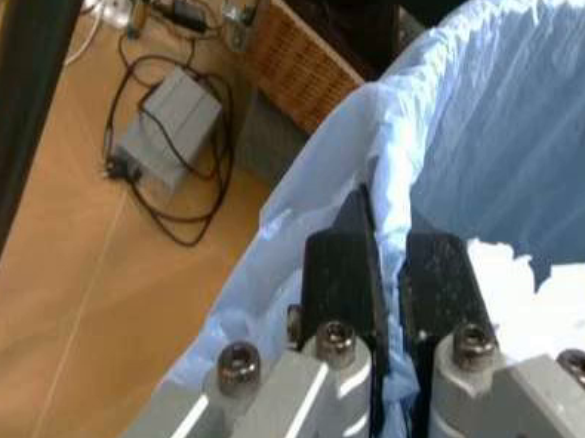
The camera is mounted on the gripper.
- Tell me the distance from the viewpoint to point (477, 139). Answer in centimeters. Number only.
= 20.3
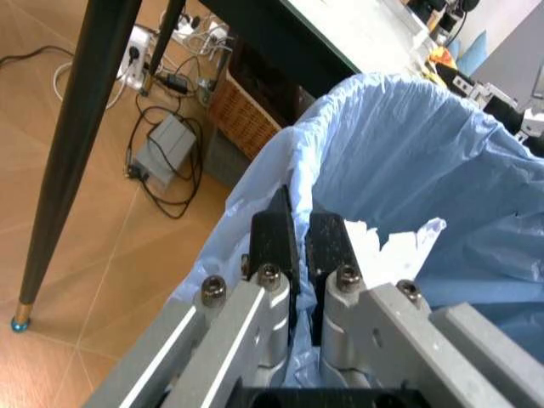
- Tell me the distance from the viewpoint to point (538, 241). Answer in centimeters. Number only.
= 19.7
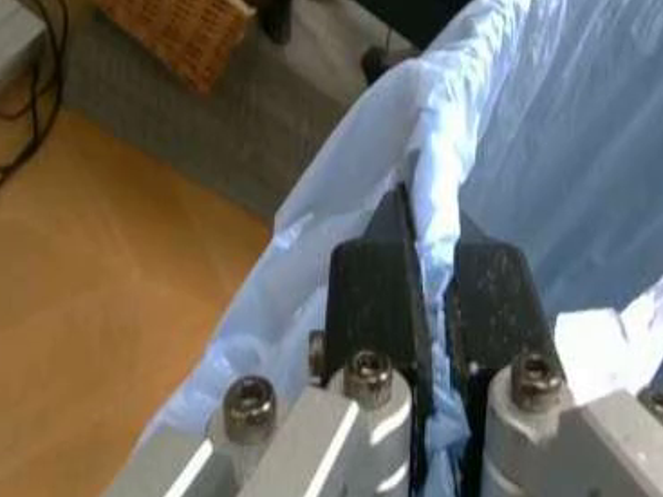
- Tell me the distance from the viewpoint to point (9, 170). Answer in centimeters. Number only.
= 95.9
